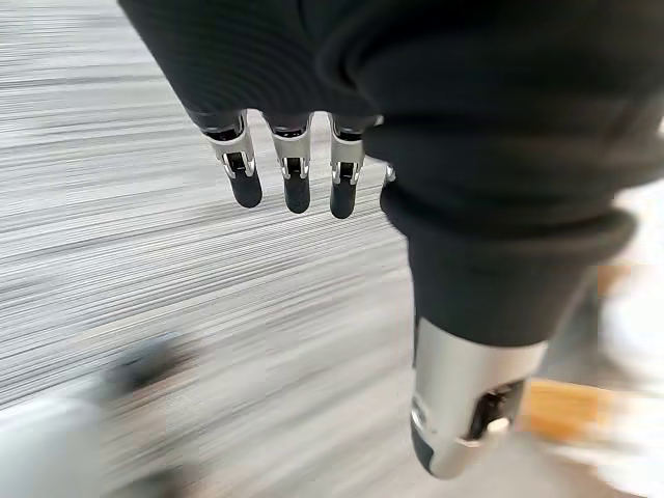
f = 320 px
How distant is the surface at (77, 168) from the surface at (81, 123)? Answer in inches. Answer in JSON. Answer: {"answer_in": 2.9}
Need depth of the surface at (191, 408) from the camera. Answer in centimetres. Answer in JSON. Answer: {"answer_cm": 51.3}
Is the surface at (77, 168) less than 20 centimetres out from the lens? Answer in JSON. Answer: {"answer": false}
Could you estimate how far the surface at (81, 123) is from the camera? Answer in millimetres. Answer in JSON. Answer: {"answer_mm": 514}
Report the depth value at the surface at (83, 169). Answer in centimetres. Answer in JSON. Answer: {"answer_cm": 50.9}
